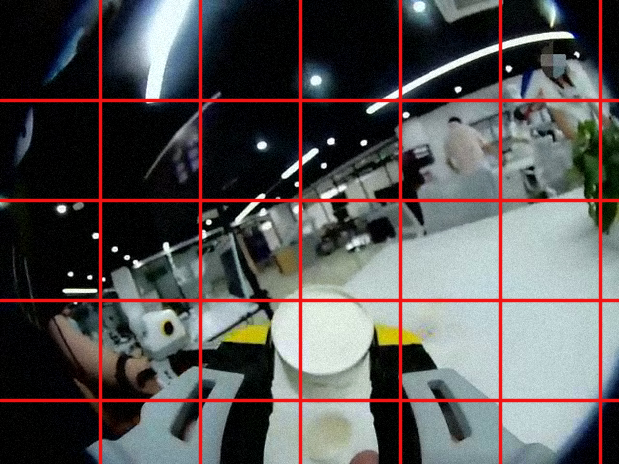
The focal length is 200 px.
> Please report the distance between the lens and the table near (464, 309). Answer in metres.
0.37
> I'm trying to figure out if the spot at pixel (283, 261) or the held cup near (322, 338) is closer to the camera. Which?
held cup near (322, 338)
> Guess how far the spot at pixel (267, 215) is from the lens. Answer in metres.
5.94
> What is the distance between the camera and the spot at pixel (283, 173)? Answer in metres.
5.20
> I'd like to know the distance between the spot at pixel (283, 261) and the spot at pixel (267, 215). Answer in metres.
1.46
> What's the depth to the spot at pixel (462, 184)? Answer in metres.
0.86
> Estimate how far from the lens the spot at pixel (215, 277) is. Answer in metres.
5.91
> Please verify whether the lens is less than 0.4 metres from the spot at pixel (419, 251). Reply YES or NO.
NO
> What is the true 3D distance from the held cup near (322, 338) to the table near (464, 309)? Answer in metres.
0.45
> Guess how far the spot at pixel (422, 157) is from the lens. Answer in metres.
2.61
